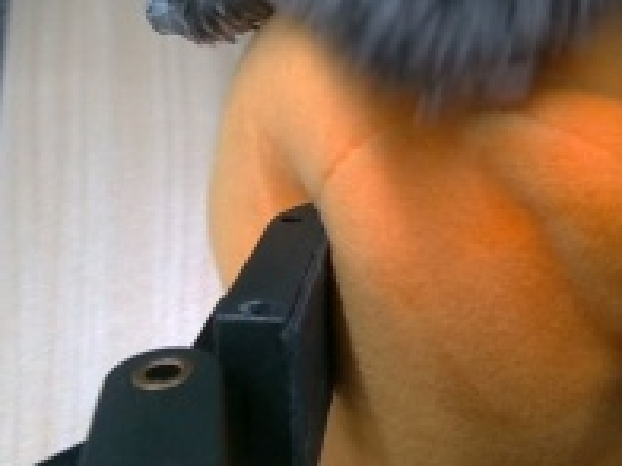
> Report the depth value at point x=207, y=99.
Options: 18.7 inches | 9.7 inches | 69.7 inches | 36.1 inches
9.7 inches
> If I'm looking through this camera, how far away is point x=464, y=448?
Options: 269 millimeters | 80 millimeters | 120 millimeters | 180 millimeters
80 millimeters
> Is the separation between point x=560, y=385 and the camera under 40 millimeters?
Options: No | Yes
No
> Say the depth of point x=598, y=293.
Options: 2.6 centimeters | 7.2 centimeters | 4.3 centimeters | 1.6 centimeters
7.2 centimeters
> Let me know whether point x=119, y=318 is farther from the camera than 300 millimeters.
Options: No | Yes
No
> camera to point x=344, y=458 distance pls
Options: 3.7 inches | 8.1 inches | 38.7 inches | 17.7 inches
3.7 inches
